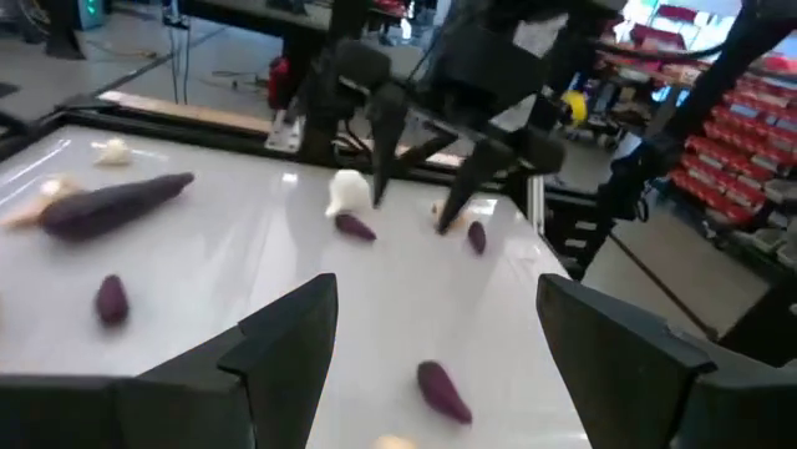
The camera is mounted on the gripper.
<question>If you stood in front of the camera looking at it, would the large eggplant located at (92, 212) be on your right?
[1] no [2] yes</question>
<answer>2</answer>
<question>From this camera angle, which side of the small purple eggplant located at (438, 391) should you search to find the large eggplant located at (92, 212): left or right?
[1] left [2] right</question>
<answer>1</answer>
